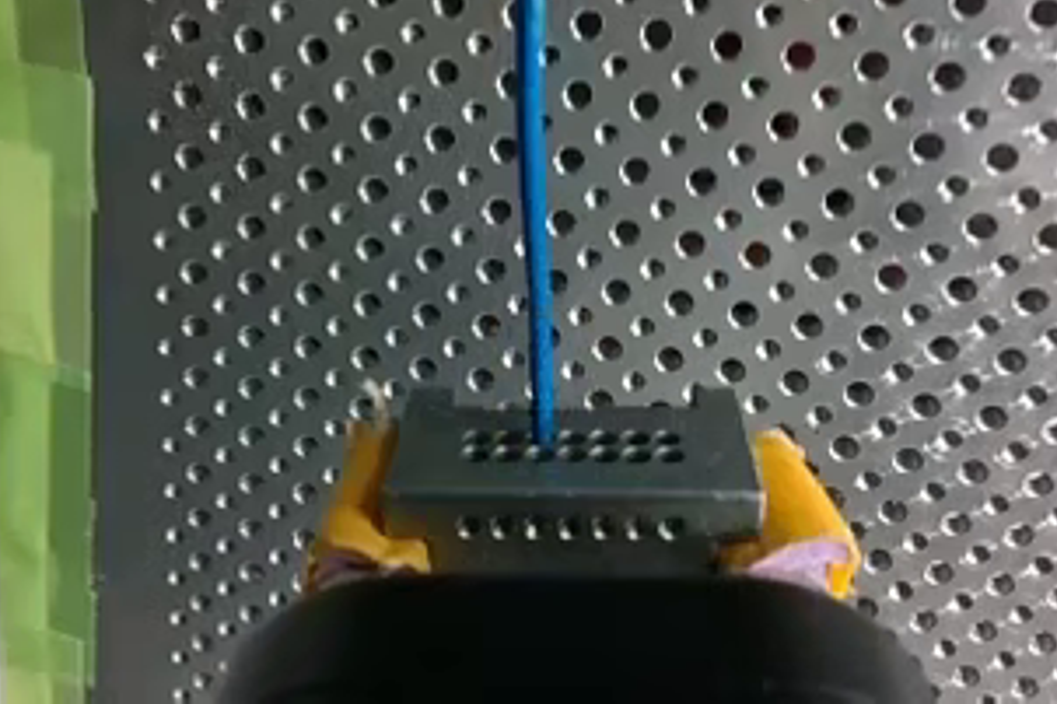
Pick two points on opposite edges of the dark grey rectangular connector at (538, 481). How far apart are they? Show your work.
Actual size ≈ 4.0 cm
Endpoints: (386, 481), (757, 481)
Size in the image = 757 − 386 = 371 px
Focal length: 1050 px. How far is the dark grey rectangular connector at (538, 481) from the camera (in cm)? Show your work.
Distance from the camera = focal length × actual size / size in the image = 1050 × 4.0 / 371 = 11.3 cm
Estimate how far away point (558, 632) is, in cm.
7.6
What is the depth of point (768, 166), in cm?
30.7
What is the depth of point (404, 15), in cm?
30.6
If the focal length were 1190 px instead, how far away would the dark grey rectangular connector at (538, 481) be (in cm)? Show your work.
Distance from the camera = focal length × actual size / size in the image = 1190 × 4.0 / 371 = 12.8 cm
